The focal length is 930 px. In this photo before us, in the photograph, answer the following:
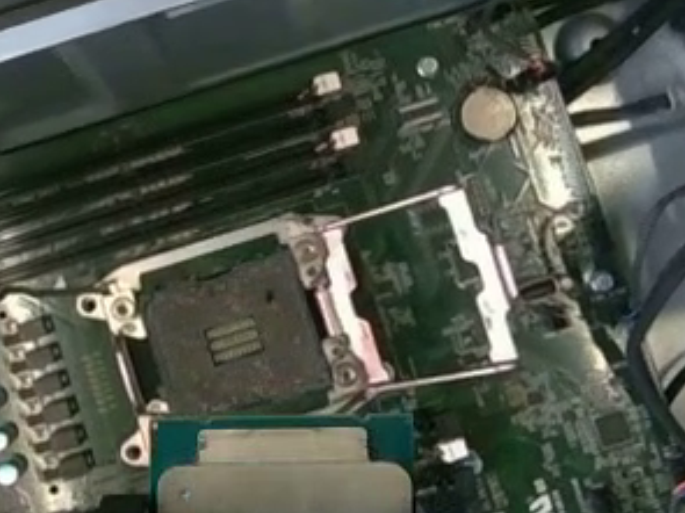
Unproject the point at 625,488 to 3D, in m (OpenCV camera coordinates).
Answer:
(0.101, 0.083, 0.355)

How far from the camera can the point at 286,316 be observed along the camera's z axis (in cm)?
33.6

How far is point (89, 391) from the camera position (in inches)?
13.07

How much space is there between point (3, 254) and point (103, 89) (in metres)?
0.078

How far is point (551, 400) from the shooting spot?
351 millimetres

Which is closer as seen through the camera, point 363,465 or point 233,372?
point 363,465

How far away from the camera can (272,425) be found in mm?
162

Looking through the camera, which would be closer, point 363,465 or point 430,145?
point 363,465

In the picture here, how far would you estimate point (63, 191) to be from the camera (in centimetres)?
32.9

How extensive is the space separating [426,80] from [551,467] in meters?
0.148

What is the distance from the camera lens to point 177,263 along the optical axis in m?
0.334

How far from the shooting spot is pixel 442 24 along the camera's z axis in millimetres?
345

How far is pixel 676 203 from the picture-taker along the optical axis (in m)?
0.370

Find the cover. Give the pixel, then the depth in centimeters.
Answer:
(453, 286), 34.6 centimeters

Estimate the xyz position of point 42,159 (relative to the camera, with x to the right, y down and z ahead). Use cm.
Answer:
(-11.0, -3.6, 32.9)

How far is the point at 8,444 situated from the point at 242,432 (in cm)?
19.7

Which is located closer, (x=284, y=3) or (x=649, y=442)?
(x=284, y=3)

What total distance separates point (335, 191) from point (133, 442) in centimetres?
11.7
